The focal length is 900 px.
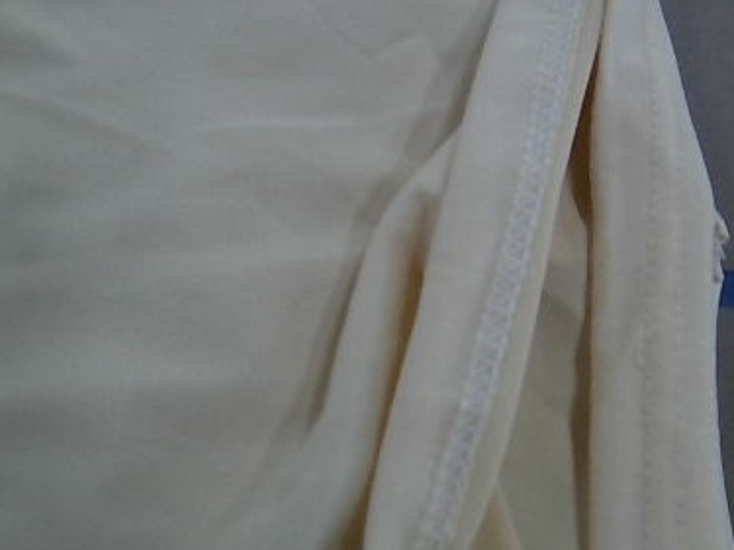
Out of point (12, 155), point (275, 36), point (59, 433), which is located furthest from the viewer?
point (275, 36)

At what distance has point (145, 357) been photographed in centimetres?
17.4

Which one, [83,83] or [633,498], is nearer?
[633,498]

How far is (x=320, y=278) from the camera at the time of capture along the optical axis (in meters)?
0.191

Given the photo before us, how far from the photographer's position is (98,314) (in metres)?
0.176

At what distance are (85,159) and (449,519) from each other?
0.337 ft

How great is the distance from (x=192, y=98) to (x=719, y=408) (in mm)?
139

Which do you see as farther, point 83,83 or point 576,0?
point 576,0

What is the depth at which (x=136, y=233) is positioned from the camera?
0.608 feet

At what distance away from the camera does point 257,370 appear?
17.8 cm

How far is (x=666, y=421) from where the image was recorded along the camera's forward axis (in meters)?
0.180

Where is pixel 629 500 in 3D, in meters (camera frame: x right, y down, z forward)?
(0.052, 0.045, 0.176)

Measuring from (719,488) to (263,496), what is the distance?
90 mm

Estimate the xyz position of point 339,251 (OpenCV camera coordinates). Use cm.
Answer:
(-0.6, -0.5, 19.5)

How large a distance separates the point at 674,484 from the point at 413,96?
0.108 metres

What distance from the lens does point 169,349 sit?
17.6 cm

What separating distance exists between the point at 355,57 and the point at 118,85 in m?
0.056

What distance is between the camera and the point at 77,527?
0.160 m

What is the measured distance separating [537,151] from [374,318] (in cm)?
5.2

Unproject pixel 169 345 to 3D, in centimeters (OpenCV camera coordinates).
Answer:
(-3.8, 1.3, 17.6)

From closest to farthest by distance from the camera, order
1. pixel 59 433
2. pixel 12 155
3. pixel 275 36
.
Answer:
pixel 59 433
pixel 12 155
pixel 275 36

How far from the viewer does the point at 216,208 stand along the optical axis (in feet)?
0.632
